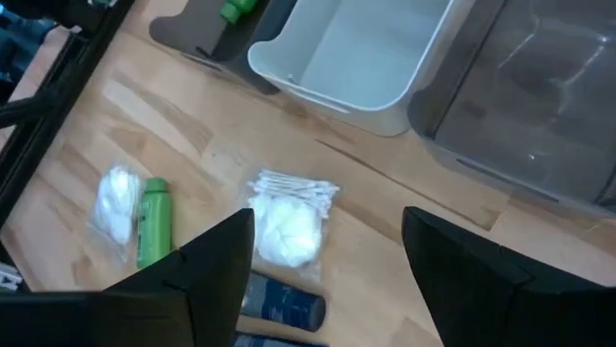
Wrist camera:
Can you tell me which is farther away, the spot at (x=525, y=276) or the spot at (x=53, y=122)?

the spot at (x=53, y=122)

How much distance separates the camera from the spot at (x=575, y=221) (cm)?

about 22.1cm

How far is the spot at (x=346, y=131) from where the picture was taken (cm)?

about 30.3cm

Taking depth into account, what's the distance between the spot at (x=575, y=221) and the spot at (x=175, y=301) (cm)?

about 26.5cm

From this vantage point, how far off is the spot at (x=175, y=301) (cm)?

about 5.6cm

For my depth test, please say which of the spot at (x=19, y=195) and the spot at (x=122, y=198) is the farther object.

the spot at (x=19, y=195)

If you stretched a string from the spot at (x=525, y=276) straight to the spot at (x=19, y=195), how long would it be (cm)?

about 65.3cm

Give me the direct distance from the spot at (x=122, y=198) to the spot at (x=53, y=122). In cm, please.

about 23.7cm

